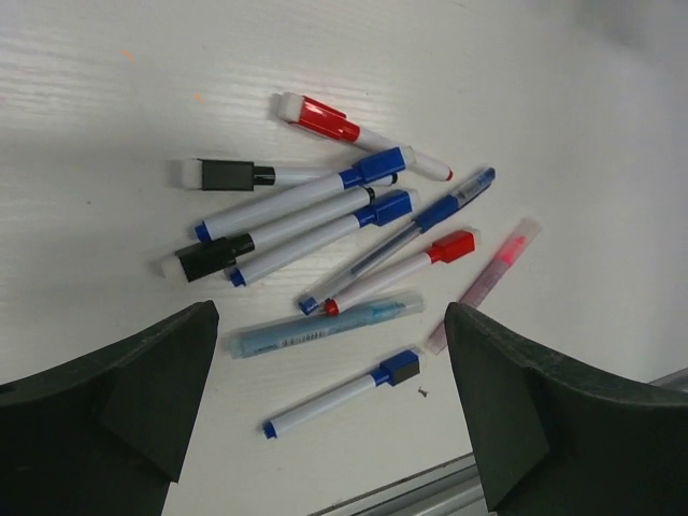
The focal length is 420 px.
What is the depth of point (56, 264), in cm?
16.5
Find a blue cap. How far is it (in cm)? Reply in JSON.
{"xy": [388, 161], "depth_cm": 20.4}
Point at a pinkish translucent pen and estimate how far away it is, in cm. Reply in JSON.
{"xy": [529, 228], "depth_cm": 30.6}
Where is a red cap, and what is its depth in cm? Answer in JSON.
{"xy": [459, 242], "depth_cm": 26.0}
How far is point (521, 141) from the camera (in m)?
0.28
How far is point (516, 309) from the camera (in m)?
0.32
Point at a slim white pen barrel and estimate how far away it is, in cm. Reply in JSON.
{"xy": [283, 424], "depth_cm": 23.2}
